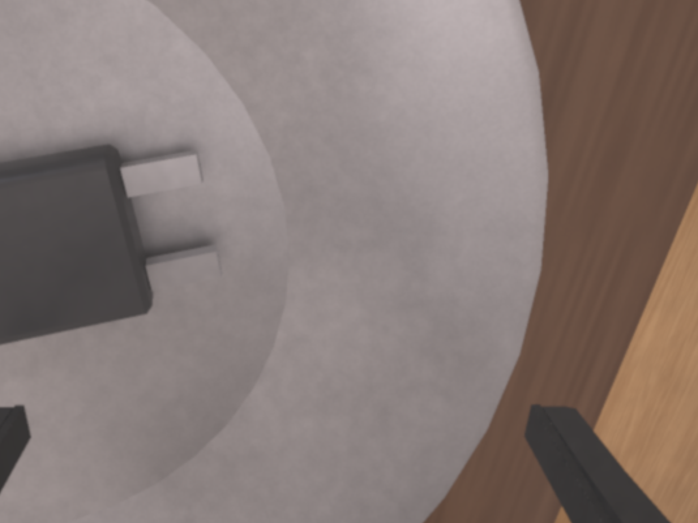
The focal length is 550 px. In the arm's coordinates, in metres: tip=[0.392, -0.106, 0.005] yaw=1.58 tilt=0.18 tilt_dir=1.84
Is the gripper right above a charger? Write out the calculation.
Charger: pixel (34, 244)
Going straight down, the gripper lands at: (256, 326)
Error right in the image: about -0.045 m
Error up in the image: about 0.030 m
Image right, in the arm's axes = (cos(yaw), sin(yaw)) = (cos(1.58), sin(1.58)) = (-0.009, 1.000)
Image up, in the arm's axes = (-sin(yaw), cos(yaw)) = (-1.000, -0.009)
Move = error right * image right + error up * image up = -0.045 * (-0.009, 1.000) + 0.030 * (-1.000, -0.009) = (-0.030, -0.045) m
Goal = tip + move = (0.392, -0.106) + (-0.030, -0.045) = (0.362, -0.151) m
Length of the move = sqrt((-0.030)^2 + (-0.045)^2) = 0.054 m
Lined up (within 0.02 m)? 0.054 >= 0.02, so no
